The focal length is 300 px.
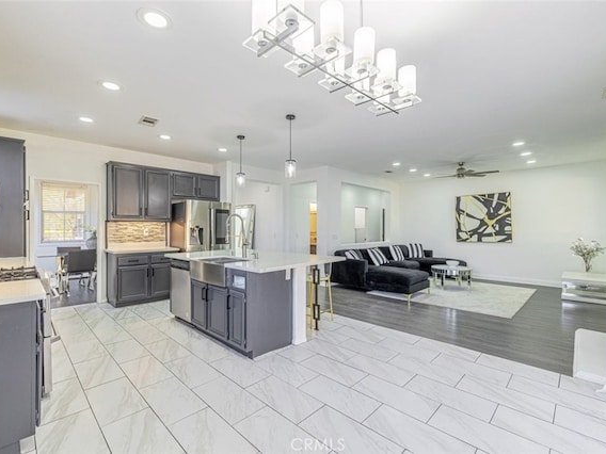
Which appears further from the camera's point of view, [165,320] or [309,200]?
[309,200]

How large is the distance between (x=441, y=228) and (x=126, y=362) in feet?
26.2

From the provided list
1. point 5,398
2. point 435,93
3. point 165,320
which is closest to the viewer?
point 5,398

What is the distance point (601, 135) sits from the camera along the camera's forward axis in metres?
4.46

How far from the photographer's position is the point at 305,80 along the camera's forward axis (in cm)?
278

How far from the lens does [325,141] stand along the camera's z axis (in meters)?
4.73

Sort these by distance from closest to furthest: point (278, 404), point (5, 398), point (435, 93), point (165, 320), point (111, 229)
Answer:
point (5, 398)
point (278, 404)
point (435, 93)
point (165, 320)
point (111, 229)

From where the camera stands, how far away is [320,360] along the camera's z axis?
113 inches

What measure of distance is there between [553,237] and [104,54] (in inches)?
340

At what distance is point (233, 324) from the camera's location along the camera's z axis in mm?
3031

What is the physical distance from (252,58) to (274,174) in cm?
471

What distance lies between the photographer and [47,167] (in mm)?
4530

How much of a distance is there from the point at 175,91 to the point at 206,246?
3075 millimetres

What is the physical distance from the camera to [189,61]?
96.7 inches

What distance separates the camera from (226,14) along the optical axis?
6.32 feet

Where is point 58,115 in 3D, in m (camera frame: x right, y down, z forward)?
(-3.01, -1.37, 3.63)

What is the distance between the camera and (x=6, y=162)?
3297mm

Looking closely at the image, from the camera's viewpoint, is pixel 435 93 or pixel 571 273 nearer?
pixel 435 93

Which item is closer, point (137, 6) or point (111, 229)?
point (137, 6)

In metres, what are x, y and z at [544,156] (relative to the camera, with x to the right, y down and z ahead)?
(4.68, -1.37, 5.75)

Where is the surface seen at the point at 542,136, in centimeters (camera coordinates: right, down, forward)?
(366, -138, 453)

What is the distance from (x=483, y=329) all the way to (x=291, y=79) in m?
3.77

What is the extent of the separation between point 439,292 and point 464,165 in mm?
2888
